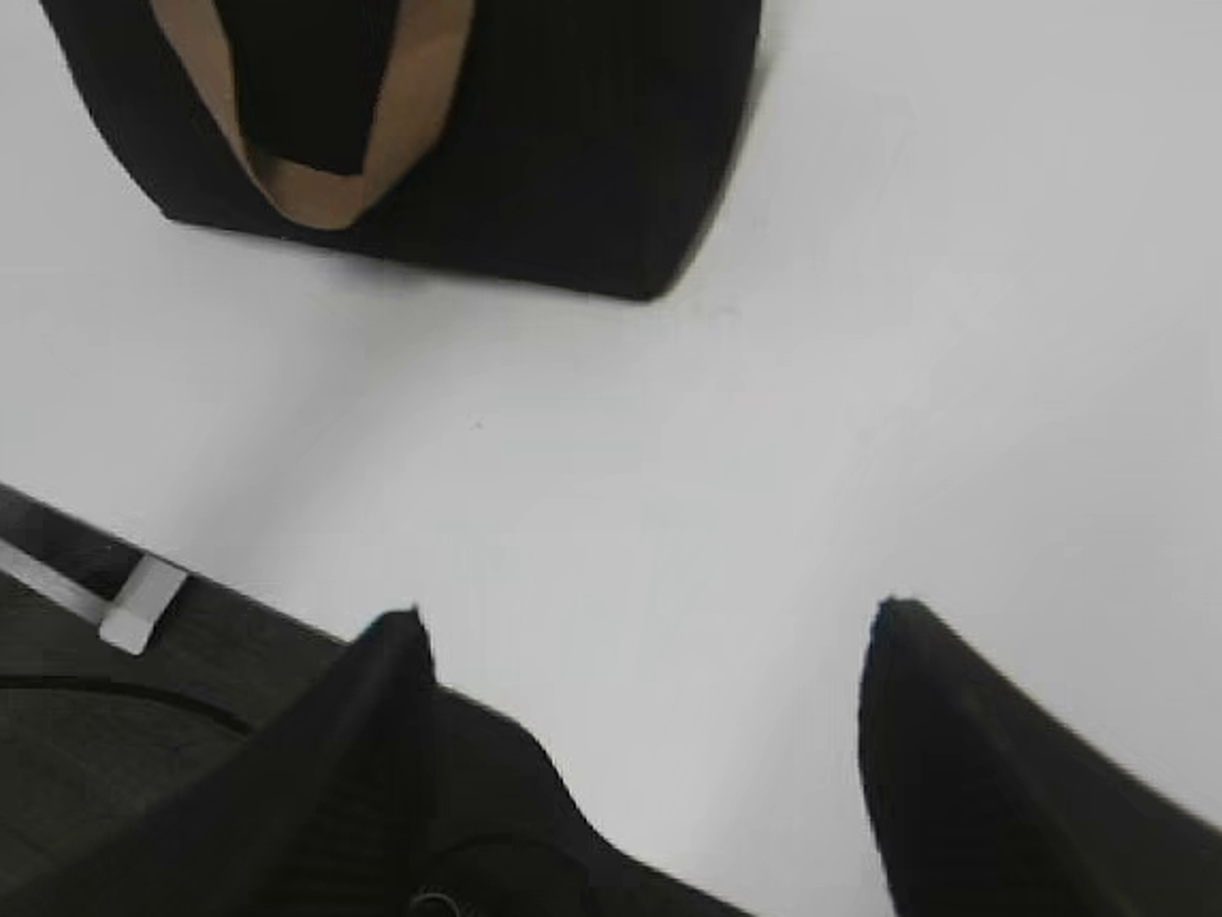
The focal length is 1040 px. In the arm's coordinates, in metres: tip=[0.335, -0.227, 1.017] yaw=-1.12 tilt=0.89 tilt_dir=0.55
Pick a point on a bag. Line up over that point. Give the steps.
Bag: pixel (508, 150)
Going straight down, the gripper lands at: (733, 884)
Error right in the image ~ -0.068 m
Error up in the image ~ 0.246 m
Image right, in the arm's axes = (cos(yaw), sin(yaw)) = (cos(-1.12), sin(-1.12)) = (0.436, -0.900)
Image up, in the arm's axes = (-sin(yaw), cos(yaw)) = (0.900, 0.436)
Move = error right * image right + error up * image up = -0.068 * (0.436, -0.900) + 0.246 * (0.900, 0.436) = (0.192, 0.168) m
New position = tip + move = (0.335, -0.227) + (0.192, 0.168) = (0.527, -0.059) m
Distance to move = sqrt(0.192**2 + 0.168**2) = 0.255 m
Lined up already (within 0.02 m)? 0.255 >= 0.02, so no
